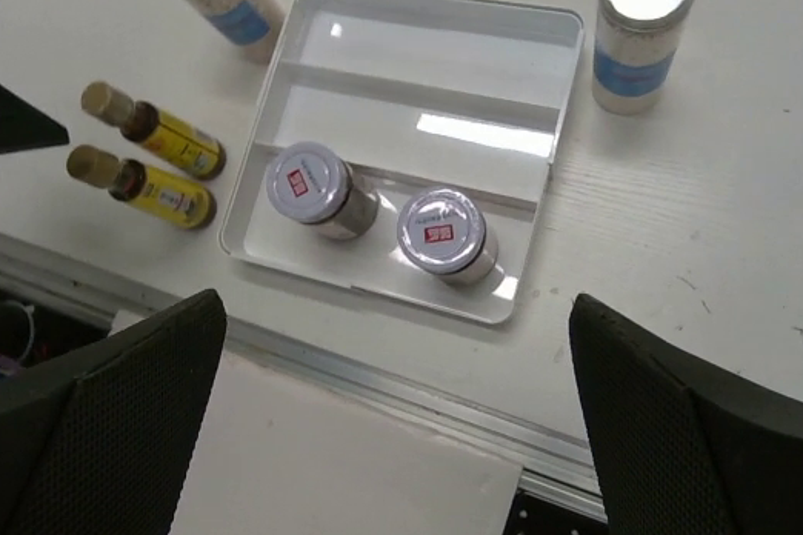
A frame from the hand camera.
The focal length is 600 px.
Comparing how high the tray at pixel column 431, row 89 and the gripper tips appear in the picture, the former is higher.
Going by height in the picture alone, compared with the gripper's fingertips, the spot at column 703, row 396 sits lower.
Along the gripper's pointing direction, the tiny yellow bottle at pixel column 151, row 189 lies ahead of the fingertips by 27 centimetres.
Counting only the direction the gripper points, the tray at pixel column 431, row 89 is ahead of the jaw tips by 36 centimetres.
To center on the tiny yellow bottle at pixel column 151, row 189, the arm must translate left.
